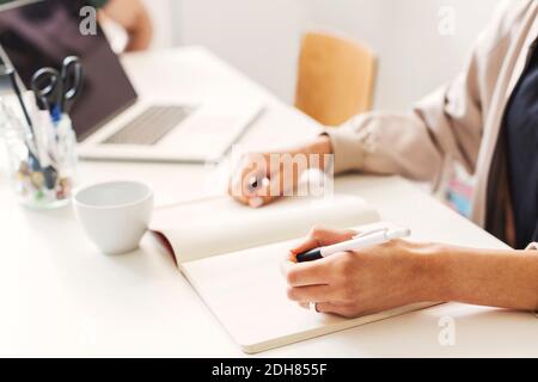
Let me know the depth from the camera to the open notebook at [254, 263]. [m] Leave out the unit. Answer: 1.22
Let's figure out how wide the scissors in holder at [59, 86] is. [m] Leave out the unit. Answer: 0.07
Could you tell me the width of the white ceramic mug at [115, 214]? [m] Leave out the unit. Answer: 0.09
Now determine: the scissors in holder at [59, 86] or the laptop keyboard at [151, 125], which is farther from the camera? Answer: laptop keyboard
